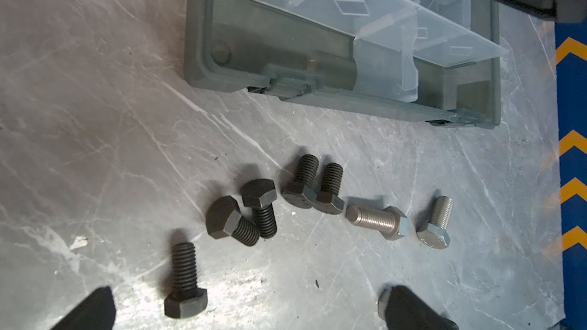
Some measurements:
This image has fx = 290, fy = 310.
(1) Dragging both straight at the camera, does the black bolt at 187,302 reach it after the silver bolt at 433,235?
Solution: no
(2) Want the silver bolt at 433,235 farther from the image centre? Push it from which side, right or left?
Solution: left
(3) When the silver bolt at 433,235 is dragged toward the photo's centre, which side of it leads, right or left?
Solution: left
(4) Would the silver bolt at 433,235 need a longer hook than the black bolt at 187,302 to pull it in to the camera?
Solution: yes
